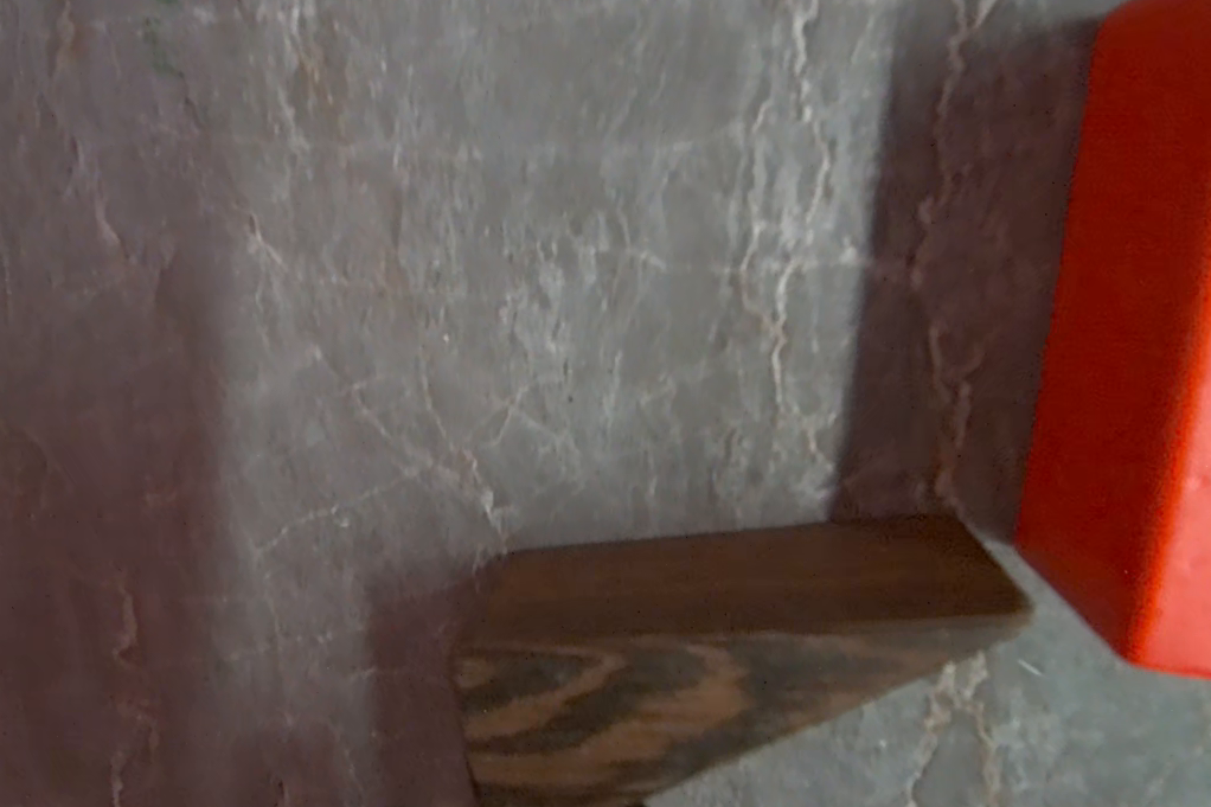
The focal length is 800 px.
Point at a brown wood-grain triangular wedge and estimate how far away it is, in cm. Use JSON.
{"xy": [641, 658], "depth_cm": 8.5}
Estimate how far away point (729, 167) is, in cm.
10.2
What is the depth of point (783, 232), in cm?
10.1
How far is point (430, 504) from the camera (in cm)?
11.9
